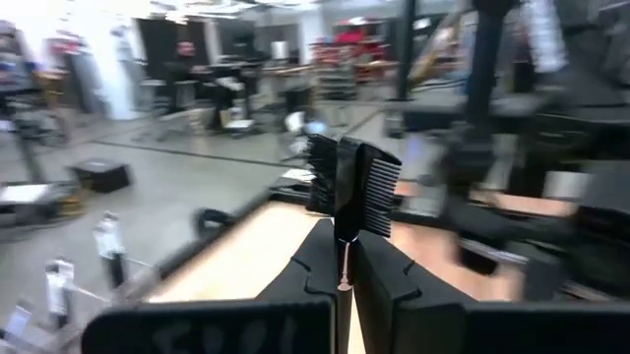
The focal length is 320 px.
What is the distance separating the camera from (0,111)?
2.518 meters

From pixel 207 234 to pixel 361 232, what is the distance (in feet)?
1.643

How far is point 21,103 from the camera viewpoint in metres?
2.633

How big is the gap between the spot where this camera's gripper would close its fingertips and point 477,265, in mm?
223

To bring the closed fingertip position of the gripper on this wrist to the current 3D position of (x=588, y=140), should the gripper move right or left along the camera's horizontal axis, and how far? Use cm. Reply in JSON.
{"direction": "right", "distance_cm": 20.3}

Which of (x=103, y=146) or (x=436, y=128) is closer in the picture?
(x=436, y=128)

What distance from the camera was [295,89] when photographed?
4142 mm

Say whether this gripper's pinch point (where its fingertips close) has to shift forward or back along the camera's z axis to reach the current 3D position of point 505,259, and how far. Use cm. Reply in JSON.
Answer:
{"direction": "forward", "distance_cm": 14.8}

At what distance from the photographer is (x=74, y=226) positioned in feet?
7.540

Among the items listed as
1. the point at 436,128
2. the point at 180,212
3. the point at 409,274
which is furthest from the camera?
the point at 180,212

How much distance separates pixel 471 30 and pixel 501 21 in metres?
0.037

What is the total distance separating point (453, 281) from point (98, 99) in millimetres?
5940

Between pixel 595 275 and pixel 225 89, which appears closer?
pixel 595 275

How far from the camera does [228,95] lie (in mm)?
4407

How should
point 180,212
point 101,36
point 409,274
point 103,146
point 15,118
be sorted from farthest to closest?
point 101,36
point 103,146
point 15,118
point 180,212
point 409,274

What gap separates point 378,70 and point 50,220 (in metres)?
4.720

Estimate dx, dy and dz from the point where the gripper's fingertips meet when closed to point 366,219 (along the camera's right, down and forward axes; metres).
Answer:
(0.004, -0.008, -0.018)

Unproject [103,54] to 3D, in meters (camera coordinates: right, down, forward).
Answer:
(-3.219, -1.886, 4.743)

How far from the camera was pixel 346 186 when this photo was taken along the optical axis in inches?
3.51

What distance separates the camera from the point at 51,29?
441.9 cm

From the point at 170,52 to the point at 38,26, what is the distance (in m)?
2.040

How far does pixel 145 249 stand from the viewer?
2000 millimetres

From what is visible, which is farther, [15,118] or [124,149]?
[124,149]

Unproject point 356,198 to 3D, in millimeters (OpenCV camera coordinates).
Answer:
(11, 5, 90)

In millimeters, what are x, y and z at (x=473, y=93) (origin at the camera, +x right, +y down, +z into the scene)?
(225, -124, 456)

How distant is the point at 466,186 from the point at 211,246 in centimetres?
43.2

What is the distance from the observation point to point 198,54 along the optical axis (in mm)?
4122
